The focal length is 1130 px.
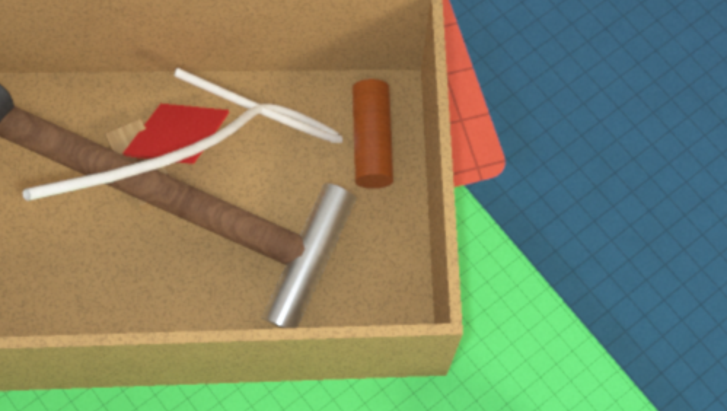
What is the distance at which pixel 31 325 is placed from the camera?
83.6 centimetres

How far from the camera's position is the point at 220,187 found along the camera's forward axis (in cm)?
87.8

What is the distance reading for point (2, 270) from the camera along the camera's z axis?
2.792ft

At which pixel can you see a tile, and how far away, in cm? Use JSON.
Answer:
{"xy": [175, 130], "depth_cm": 87.0}

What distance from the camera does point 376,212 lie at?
873 millimetres

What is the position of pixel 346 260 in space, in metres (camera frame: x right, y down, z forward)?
(-0.013, 0.042, 0.859)

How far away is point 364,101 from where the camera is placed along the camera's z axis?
34.48 inches

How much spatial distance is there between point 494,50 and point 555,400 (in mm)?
1148

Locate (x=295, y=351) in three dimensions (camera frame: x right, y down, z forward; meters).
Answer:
(-0.045, 0.097, 0.746)

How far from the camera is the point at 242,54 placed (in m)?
0.890

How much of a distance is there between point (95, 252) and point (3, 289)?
2.74 inches

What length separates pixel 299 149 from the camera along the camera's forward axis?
0.891m

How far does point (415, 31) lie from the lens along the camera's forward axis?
86.2 centimetres
